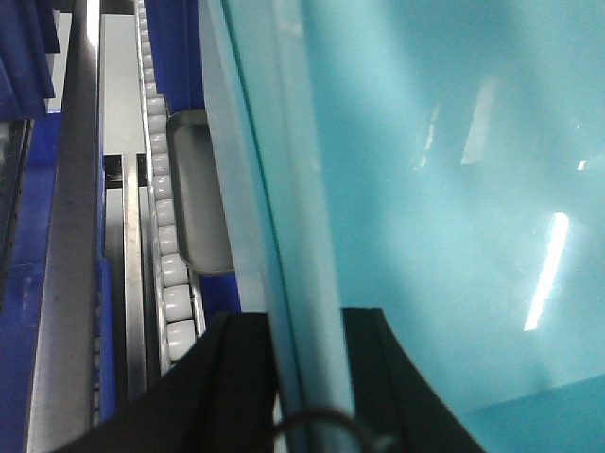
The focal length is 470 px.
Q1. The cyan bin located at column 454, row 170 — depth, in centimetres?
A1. 21.6cm

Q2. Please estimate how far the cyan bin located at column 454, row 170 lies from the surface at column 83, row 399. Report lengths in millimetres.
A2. 273mm

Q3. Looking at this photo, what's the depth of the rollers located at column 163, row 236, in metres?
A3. 0.466m

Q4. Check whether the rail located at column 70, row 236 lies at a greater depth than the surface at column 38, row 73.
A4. no

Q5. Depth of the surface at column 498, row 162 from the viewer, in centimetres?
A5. 21.6cm

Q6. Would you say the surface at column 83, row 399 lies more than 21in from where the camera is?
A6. no

